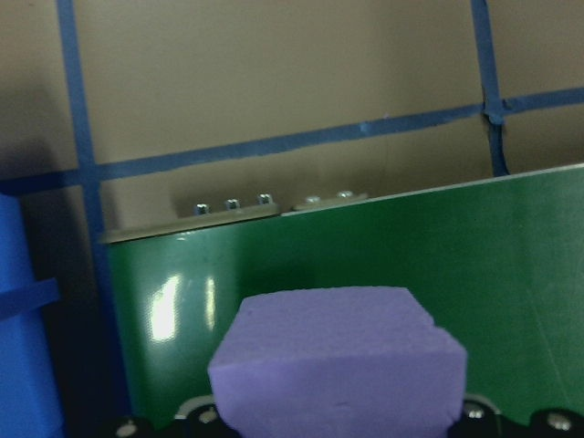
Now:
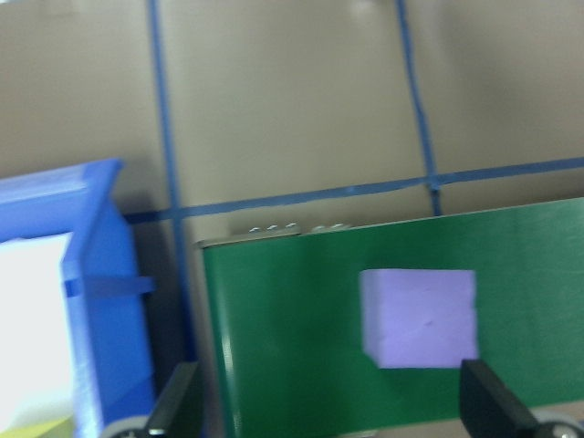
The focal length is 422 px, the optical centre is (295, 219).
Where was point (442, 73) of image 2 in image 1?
out of view
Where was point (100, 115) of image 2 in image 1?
out of view
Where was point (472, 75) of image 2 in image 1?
out of view
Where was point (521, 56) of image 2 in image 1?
out of view
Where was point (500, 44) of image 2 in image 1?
out of view
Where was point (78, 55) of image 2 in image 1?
out of view
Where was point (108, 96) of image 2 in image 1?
out of view
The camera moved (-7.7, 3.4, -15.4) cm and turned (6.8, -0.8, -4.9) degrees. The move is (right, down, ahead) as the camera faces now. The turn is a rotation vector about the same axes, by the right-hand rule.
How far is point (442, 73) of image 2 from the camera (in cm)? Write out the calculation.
In image 1: out of view, so can't triangulate
Depth by eye ≈ 38.9 cm
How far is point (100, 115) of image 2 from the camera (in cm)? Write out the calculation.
In image 1: out of view, so can't triangulate
Depth by eye ≈ 38.5 cm
